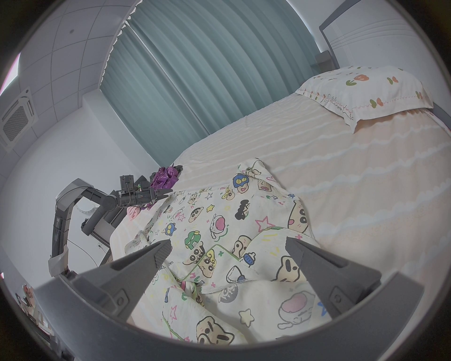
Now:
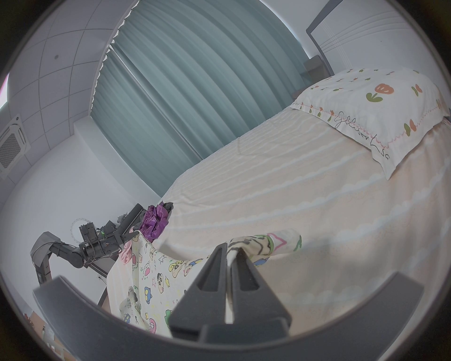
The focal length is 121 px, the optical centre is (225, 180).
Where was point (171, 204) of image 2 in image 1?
[181, 166]
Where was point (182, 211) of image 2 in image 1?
[193, 168]
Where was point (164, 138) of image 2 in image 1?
[174, 113]
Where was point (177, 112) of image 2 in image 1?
[190, 88]
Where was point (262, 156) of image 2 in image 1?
[265, 126]
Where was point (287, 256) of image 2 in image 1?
[278, 172]
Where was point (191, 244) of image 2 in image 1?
[203, 184]
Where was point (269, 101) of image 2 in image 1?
[278, 86]
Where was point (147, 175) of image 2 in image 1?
[154, 148]
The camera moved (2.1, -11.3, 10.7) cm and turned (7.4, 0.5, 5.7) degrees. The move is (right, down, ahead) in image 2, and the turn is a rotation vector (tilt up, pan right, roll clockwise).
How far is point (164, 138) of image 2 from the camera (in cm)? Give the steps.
Same point in image 1: (174, 113)
Lens distortion: too large to triangulate
Depth ≈ 156.2 cm
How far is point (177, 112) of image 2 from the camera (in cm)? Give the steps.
Same point in image 1: (190, 88)
Lens distortion: too large to triangulate
Depth ≈ 130.8 cm
